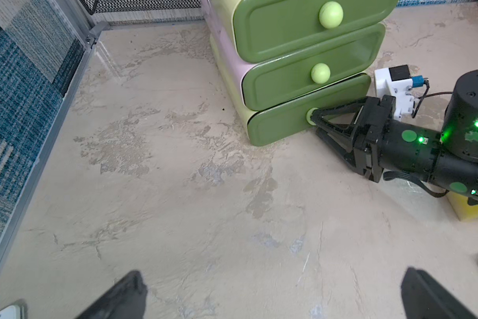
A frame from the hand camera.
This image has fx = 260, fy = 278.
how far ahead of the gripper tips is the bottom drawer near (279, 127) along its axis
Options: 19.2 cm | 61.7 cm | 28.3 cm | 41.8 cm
28.3 cm
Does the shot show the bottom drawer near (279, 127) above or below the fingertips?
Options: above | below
above
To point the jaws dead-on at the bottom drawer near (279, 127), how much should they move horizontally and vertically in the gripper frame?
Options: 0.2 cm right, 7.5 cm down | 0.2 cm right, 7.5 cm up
0.2 cm right, 7.5 cm down
